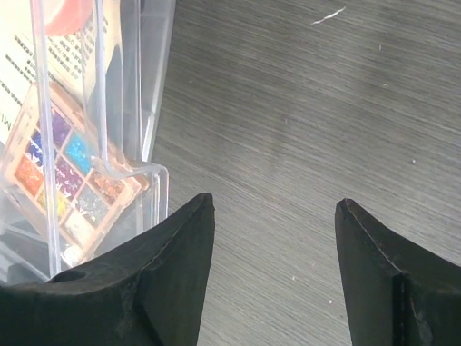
Checking: how far is the palette from my camera right now, in centimetres? Leave out the unit.
18.8
In which lateral direction, left or right, does the palette sit relative to the gripper?
left
